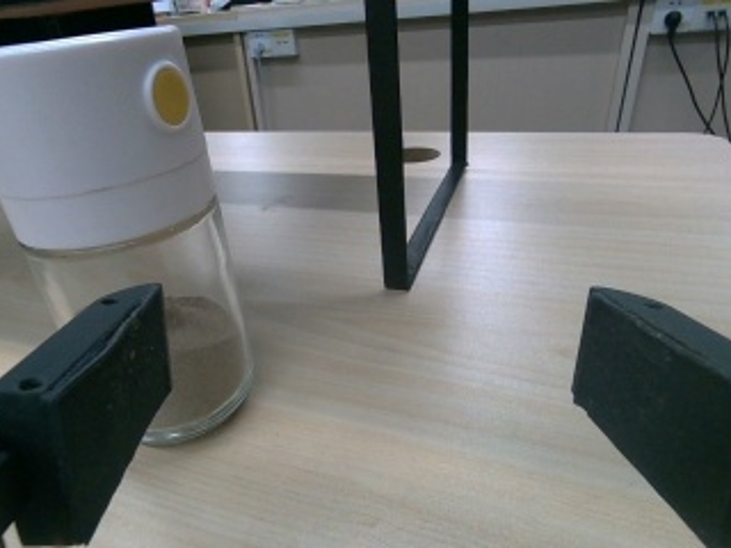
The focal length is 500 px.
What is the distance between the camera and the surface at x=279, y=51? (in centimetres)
149.8 centimetres.

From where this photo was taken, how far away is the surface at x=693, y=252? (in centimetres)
35.2 centimetres.

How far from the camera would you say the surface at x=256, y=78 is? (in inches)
I'd say 61.5 inches.

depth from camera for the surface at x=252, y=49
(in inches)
Depth: 60.4 inches.

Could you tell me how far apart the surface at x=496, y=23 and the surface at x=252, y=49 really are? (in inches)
Approximately 28.8 inches.

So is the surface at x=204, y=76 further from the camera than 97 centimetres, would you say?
Yes.

